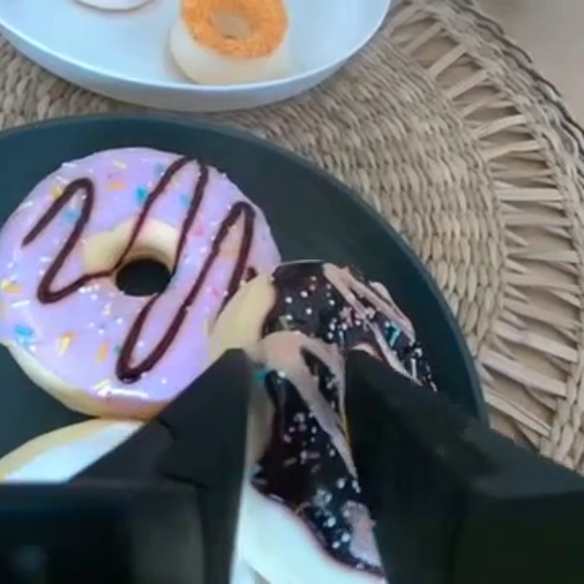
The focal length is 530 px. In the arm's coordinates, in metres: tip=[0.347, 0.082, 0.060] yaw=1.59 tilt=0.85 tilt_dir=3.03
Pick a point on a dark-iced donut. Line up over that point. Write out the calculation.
Dark-iced donut: pixel (328, 390)
Where the gripper would land: (308, 379)
Offset right in the picture ≈ 0.004 m
Offset up in the picture ≈ -0.003 m
Picture right, in the arm's axes = (cos(yaw), sin(yaw)) = (cos(1.59), sin(1.59)) = (-0.019, 1.000)
Picture up, in the arm's axes = (-sin(yaw), cos(yaw)) = (-1.000, -0.019)
Move = offset right × picture right + offset up × picture up = 0.004 × (-0.019, 1.000) + (-0.003) × (-1.000, -0.019) = (0.003, 0.004) m
Target = tip + move = (0.347, 0.082) + (0.003, 0.004) = (0.350, 0.086) m
Length of the move = √(0.003² + 0.004²) = 0.005 m
Lined up to begin with (within 0.02 m)? 0.005 < 0.02, so yes
